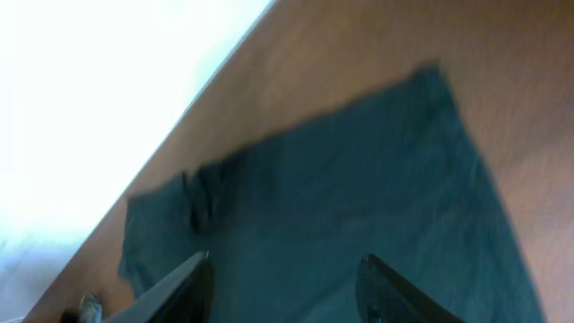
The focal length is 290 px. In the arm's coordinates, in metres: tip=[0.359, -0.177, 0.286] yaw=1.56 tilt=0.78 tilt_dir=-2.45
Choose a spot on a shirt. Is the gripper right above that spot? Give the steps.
Shirt: at (341, 197)
Where the gripper would land: (419, 219)
Gap right in the image ≈ -0.098 m
Gap up in the image ≈ 0.026 m
Image right, in the arm's axes = (cos(yaw), sin(yaw)) = (cos(1.56), sin(1.56)) = (0.011, 1.000)
Image up, in the arm's axes = (-sin(yaw), cos(yaw)) = (-1.000, 0.011)
Move = gap right × image right + gap up × image up = -0.098 × (0.011, 1.000) + 0.026 × (-1.000, 0.011) = (-0.027, -0.098) m
New position = tip + move = (0.359, -0.177) + (-0.027, -0.098) = (0.332, -0.275) m
Length of the move = √((-0.027)² + (-0.098)²) = 0.102 m
Lined up (within 0.02 m)? 0.102 ≥ 0.02, so no
